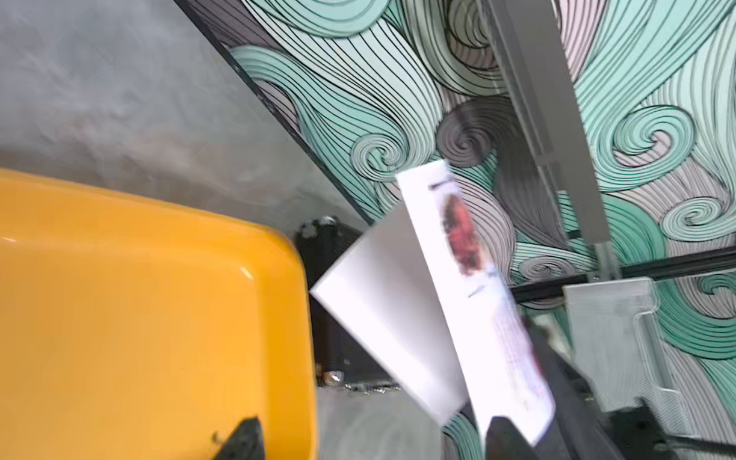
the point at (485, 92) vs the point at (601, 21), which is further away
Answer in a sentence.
The point at (485, 92) is more distant.
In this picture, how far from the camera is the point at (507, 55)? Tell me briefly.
37.1 centimeters.
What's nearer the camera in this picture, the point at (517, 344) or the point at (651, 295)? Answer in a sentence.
The point at (517, 344) is closer to the camera.
